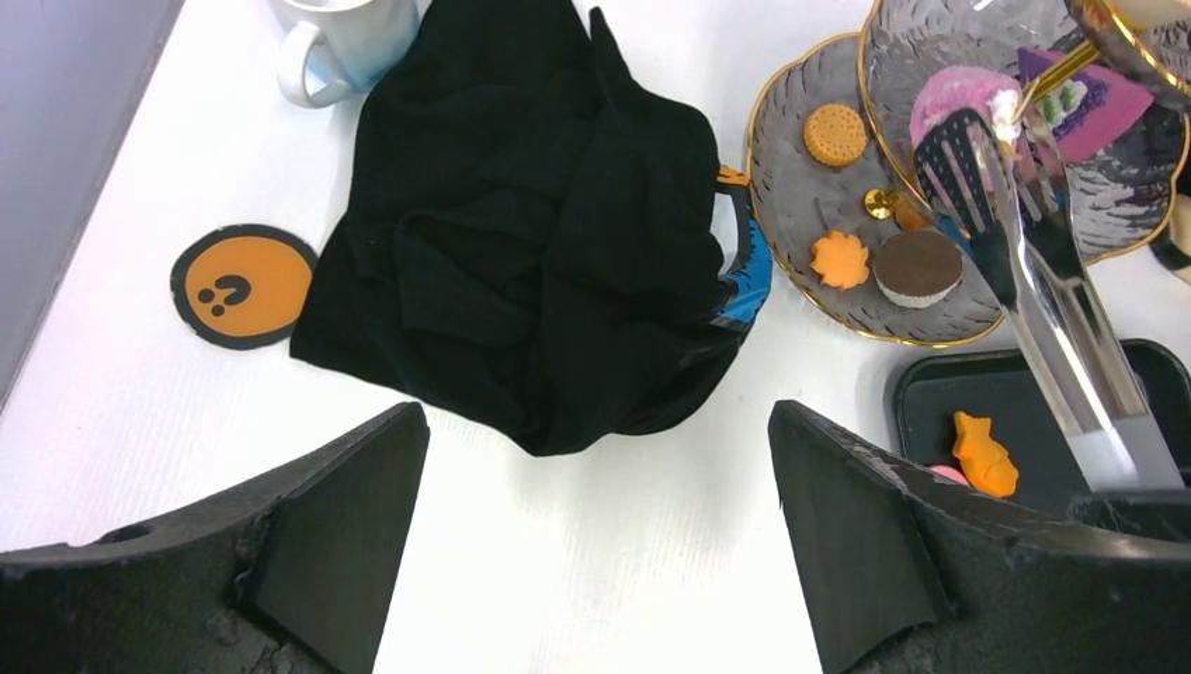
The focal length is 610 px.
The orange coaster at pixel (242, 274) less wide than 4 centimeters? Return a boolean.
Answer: False
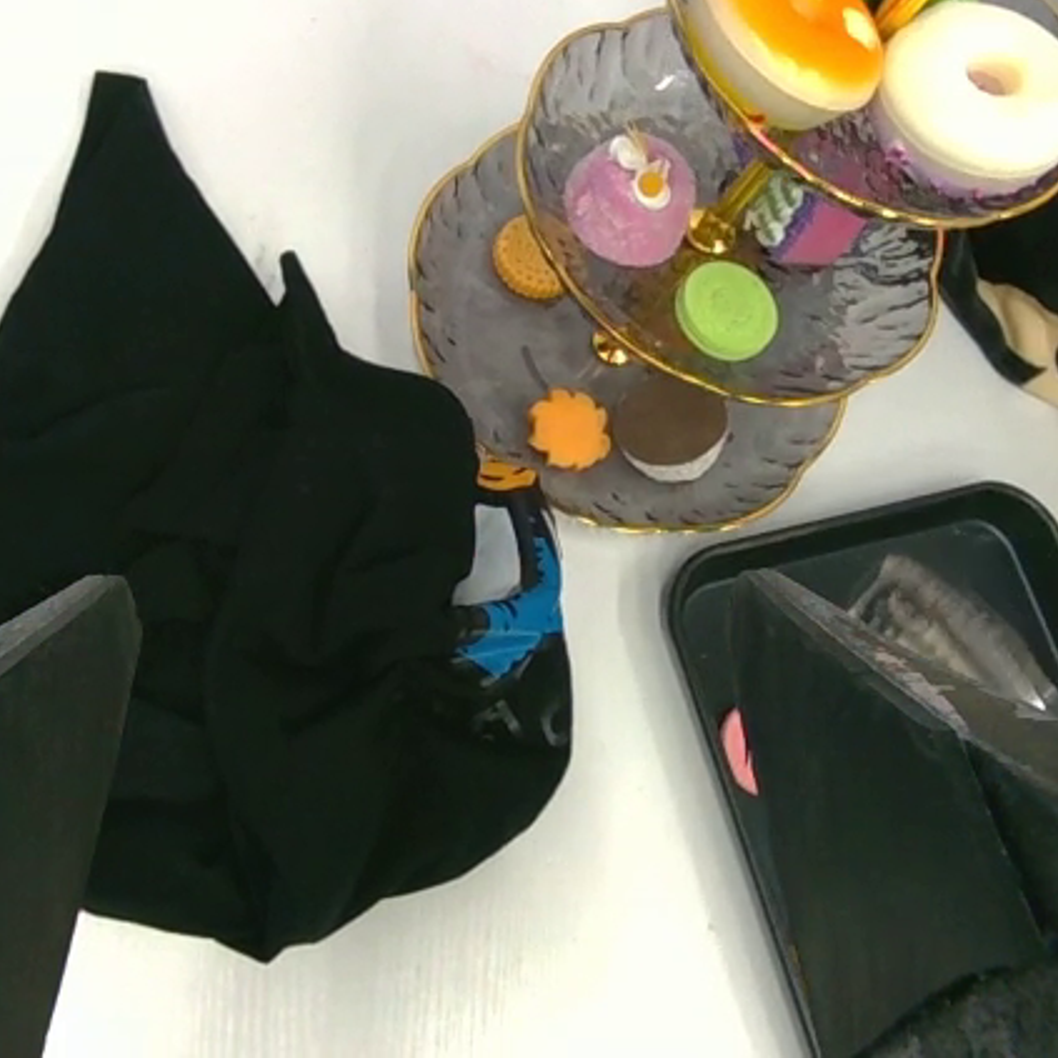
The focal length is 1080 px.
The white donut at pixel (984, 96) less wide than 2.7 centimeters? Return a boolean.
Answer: False
